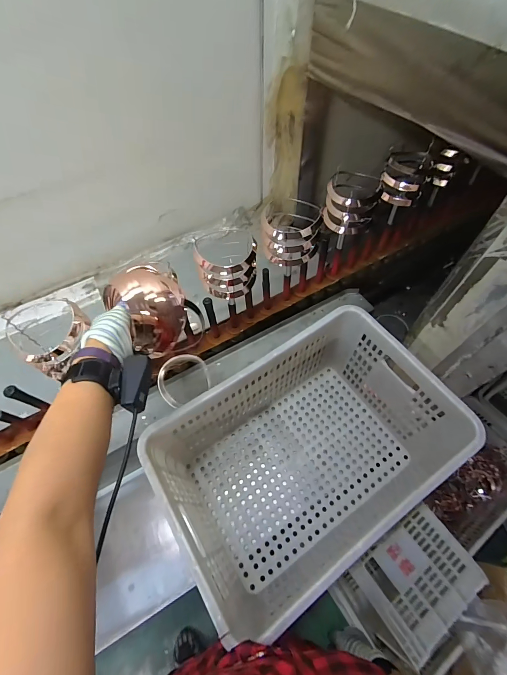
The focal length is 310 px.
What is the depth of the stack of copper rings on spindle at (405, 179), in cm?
70.9
